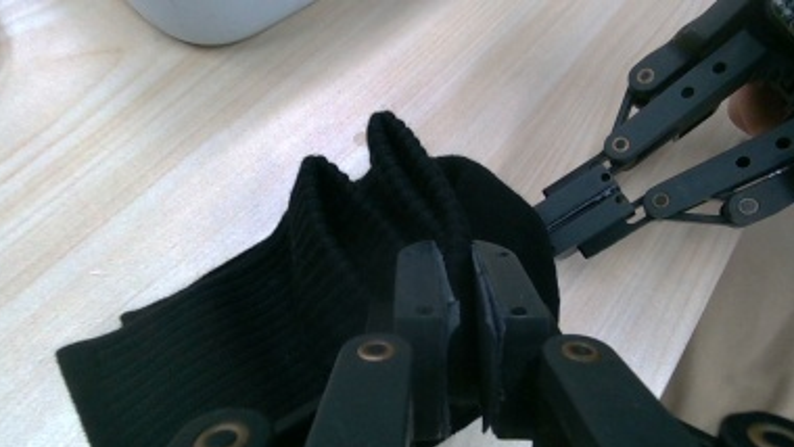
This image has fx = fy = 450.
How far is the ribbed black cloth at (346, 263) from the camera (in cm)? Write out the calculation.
Real size ≈ 13.2 cm
Edge pixels: (67, 383), (513, 193)
Size in the image = sqrt((513 - 67)^2 + (383 - 193)^2) = 485 px
Depth = focal length * real size / size in the image = 450 * 13.2 / 485 = 12.2 cm
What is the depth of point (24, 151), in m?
0.147
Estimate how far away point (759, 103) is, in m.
0.148
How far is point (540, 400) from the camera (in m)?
0.073
